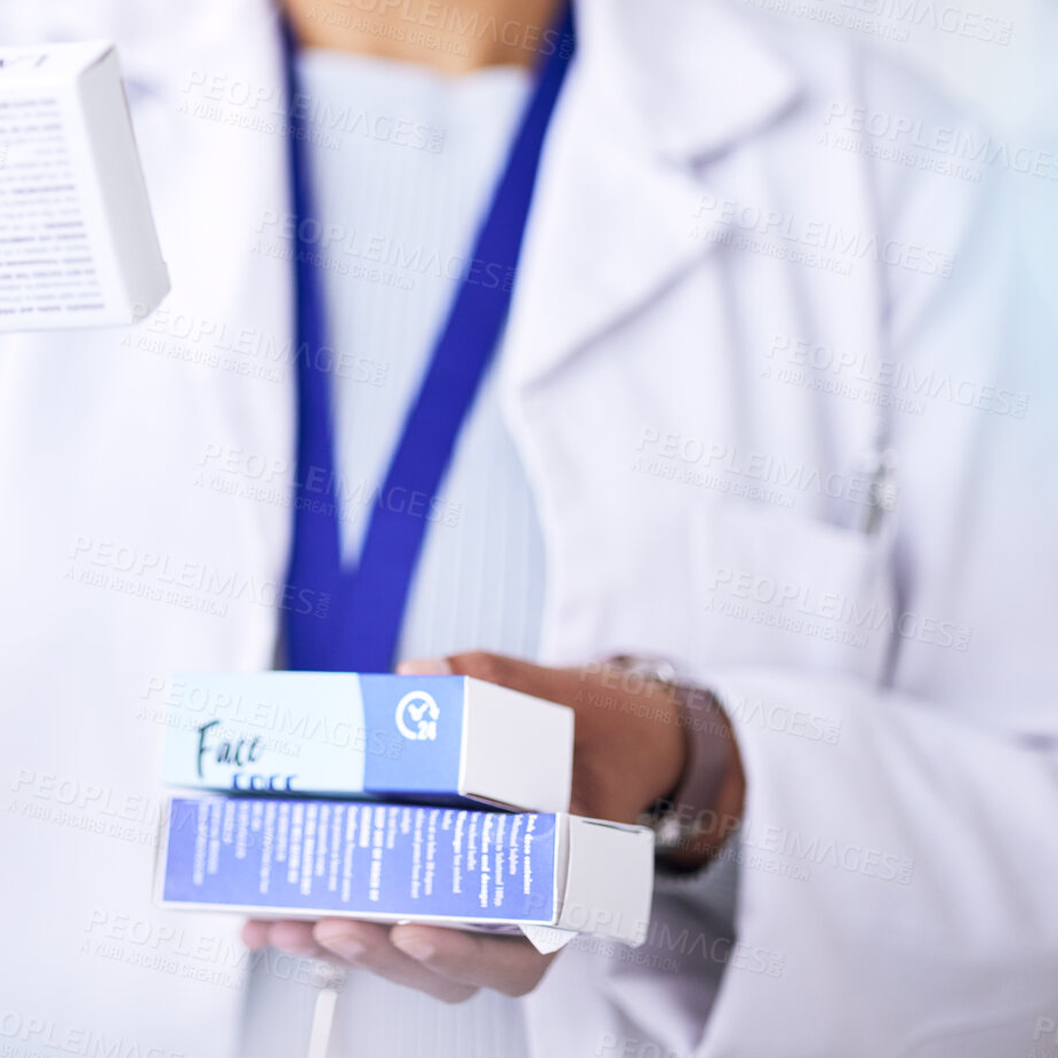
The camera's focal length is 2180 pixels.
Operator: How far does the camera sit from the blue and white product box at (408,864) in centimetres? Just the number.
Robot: 60.6
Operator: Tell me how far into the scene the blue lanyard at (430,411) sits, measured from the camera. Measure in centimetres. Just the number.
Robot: 79.4
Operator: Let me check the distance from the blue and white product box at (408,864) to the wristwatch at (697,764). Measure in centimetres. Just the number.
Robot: 15.9
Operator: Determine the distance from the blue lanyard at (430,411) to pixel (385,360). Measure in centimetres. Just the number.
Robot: 3.9
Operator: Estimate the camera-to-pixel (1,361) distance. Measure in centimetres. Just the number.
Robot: 81.3
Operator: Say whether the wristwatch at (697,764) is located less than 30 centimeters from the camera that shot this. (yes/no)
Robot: no
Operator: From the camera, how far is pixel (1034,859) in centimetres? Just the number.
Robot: 74.6
